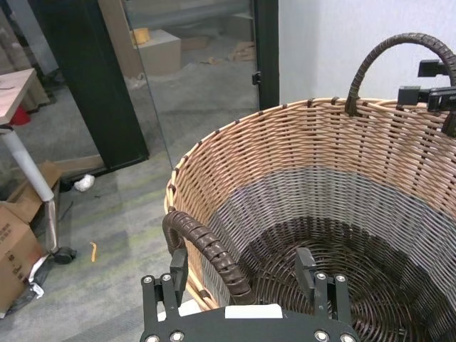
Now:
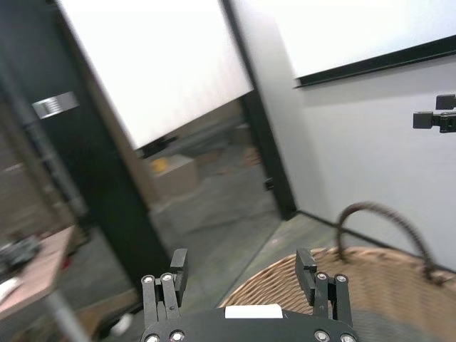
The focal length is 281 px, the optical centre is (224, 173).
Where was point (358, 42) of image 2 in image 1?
out of view
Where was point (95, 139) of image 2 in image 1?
out of view
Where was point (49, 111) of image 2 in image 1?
out of view
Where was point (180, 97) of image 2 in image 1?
out of view
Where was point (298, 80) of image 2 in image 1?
out of view
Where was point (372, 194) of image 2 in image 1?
hidden
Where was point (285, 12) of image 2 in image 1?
out of view
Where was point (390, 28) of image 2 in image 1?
out of view
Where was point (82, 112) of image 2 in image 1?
out of view
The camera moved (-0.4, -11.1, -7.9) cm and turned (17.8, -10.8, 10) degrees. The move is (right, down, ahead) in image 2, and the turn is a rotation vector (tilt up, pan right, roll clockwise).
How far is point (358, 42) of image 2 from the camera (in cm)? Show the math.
Match in image 1: out of view, so can't triangulate
Estimated depth: about 112.1 cm
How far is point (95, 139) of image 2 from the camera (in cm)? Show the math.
Match in image 1: out of view, so can't triangulate
Estimated depth: about 155.8 cm
